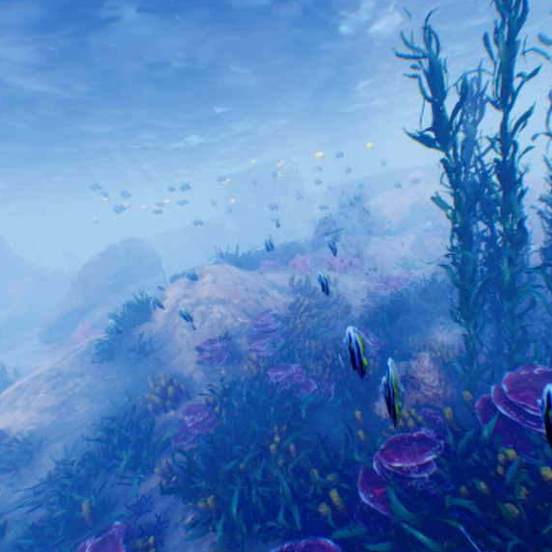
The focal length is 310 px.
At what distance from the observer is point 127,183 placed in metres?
40.7

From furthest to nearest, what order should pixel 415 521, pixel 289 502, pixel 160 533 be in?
pixel 160 533, pixel 289 502, pixel 415 521

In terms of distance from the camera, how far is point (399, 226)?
25266mm

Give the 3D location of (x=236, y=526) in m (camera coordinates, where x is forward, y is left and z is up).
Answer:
(5.23, 0.68, -4.39)

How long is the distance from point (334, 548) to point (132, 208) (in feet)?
256

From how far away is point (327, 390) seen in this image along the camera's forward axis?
8.96 meters

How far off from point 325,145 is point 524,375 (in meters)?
45.6

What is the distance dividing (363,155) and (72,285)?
65.1 metres

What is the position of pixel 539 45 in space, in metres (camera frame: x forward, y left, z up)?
(22.81, -19.49, 16.90)

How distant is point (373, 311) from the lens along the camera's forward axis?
13763 mm

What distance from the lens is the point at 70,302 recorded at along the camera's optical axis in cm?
2027

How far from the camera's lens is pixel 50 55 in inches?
479

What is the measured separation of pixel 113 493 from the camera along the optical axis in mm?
7133

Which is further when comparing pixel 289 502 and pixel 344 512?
pixel 289 502

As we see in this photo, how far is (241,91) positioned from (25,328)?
26463mm

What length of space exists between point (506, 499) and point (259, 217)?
34548 millimetres

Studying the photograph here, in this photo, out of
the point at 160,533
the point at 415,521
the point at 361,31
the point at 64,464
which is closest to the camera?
the point at 415,521

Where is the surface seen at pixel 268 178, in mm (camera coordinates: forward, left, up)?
(37888, 838, 11672)

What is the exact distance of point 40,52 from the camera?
11887 millimetres

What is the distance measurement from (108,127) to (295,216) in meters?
20.0

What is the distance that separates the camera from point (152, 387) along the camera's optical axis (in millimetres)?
9244

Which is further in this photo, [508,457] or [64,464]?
[64,464]
